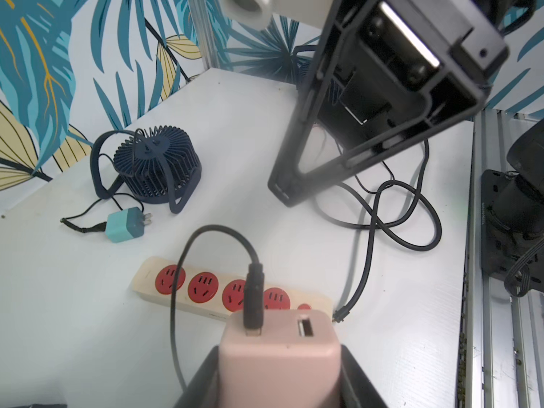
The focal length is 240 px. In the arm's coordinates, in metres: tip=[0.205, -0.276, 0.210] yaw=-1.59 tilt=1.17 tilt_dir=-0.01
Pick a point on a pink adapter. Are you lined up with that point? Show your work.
Pink adapter: at (279, 372)
Where the gripper would land, going straight down: (278, 353)
Error right in the picture ≈ 0.001 m
Error up in the picture ≈ -0.009 m
Picture right, in the arm's axes = (cos(yaw), sin(yaw)) = (cos(-1.59), sin(-1.59)) = (-0.019, -1.000)
Picture up, in the arm's axes = (-sin(yaw), cos(yaw)) = (1.000, -0.019)
Move = error right · picture right + error up · picture up = 0.001 · (-0.019, -1.000) + (-0.009) · (1.000, -0.019) = (-0.009, -0.001) m
Target = tip + move = (0.205, -0.276) + (-0.009, -0.001) = (0.196, -0.277) m
Distance to move = √((-0.009)² + (-0.001)²) = 0.009 m
Lined up (within 0.02 m)? 0.009 < 0.02, so yes
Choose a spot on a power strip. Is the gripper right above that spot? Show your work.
Power strip: at (231, 297)
Where the gripper would land, going straight down: (278, 353)
Error right in the picture ≈ -0.060 m
Error up in the picture ≈ 0.095 m
Picture right, in the arm's axes = (cos(yaw), sin(yaw)) = (cos(-1.59), sin(-1.59)) = (-0.019, -1.000)
Picture up, in the arm's axes = (-sin(yaw), cos(yaw)) = (1.000, -0.019)
Move = error right · picture right + error up · picture up = -0.060 · (-0.019, -1.000) + 0.095 · (1.000, -0.019) = (0.096, 0.058) m
Target = tip + move = (0.205, -0.276) + (0.096, 0.058) = (0.301, -0.218) m
Distance to move = √(0.096² + 0.058²) = 0.112 m
Lined up (within 0.02 m)? 0.112 ≥ 0.02, so no
